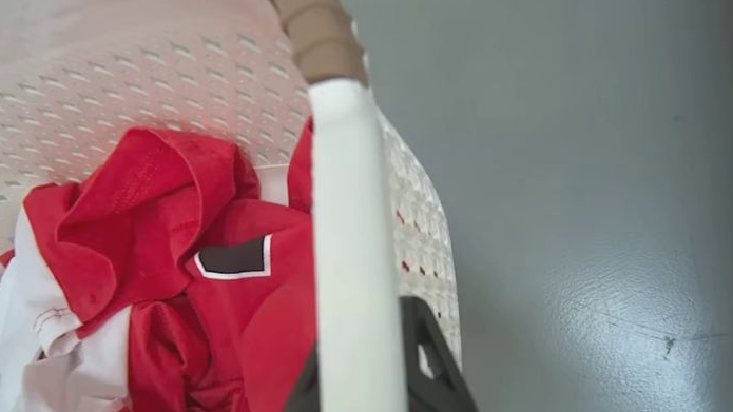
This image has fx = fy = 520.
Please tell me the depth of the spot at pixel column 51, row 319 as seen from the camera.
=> 20.3 cm.
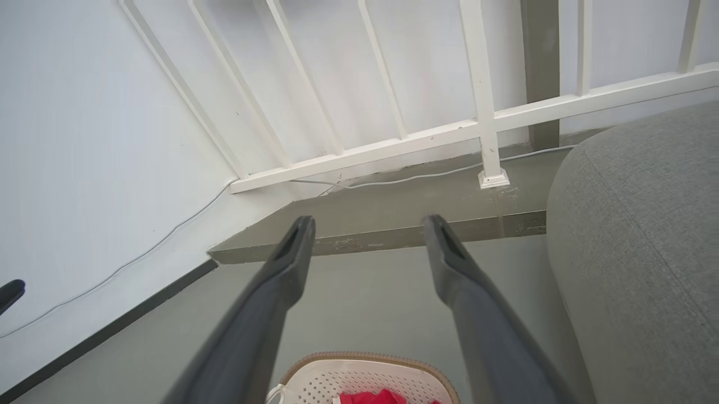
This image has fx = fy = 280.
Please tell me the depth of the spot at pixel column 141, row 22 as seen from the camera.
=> 68.4 cm.
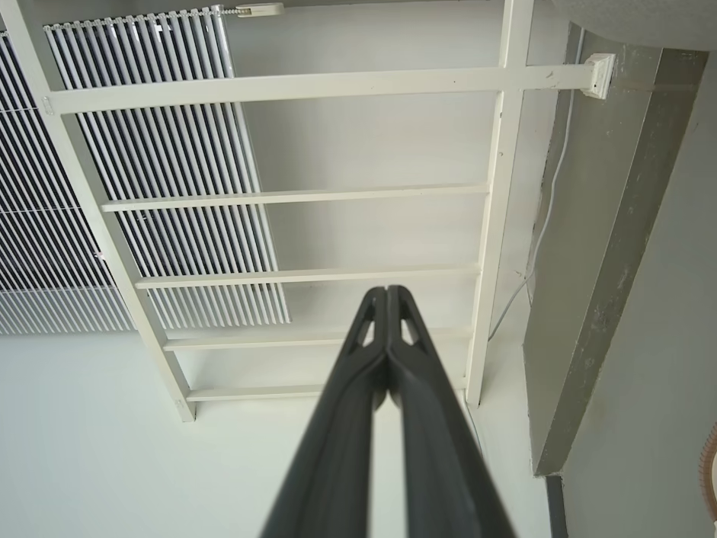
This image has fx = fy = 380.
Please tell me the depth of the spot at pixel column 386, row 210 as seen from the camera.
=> 101.9 cm.
